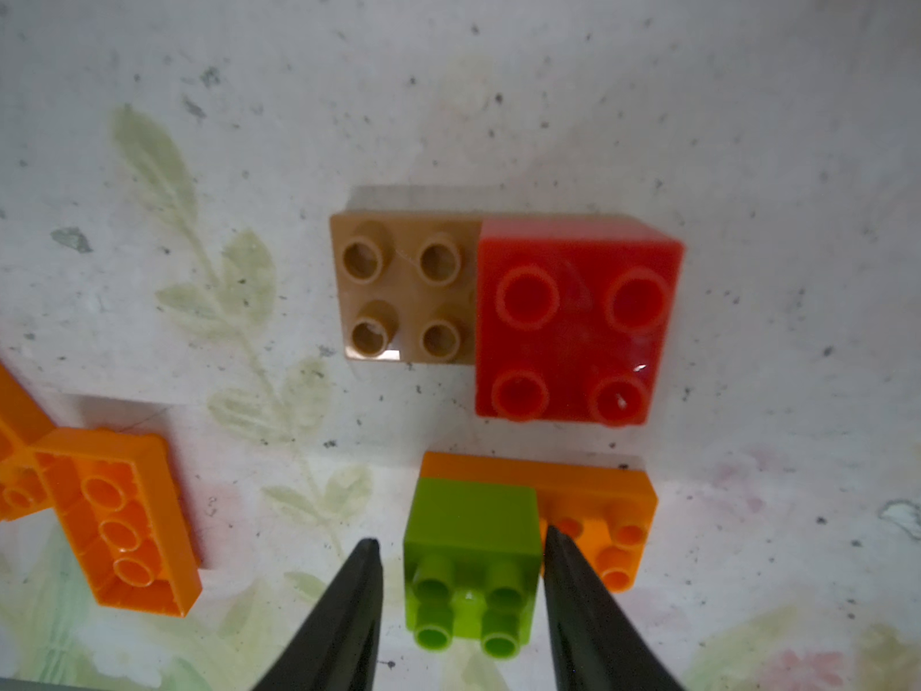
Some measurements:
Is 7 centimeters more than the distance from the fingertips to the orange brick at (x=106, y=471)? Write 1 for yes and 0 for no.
0
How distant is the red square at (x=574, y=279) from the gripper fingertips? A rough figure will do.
0.07 meters.
